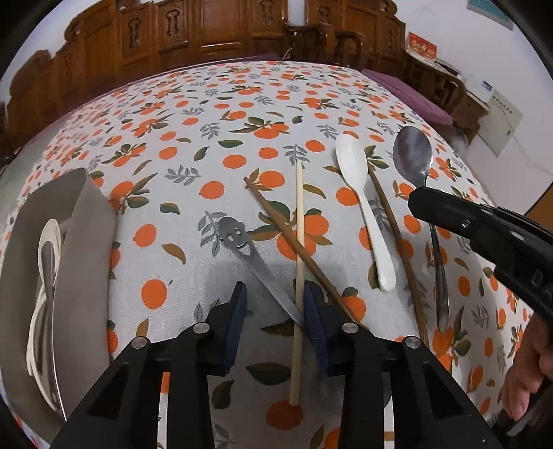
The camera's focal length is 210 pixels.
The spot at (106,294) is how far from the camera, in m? Around 0.114 m.
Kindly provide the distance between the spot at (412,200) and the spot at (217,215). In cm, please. Around 13.4 cm.
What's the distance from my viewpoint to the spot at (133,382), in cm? Around 4.3 cm.
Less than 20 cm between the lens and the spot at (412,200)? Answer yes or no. Yes.
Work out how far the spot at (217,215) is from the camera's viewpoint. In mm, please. Around 158 mm.
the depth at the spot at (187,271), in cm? Around 13.3 cm.
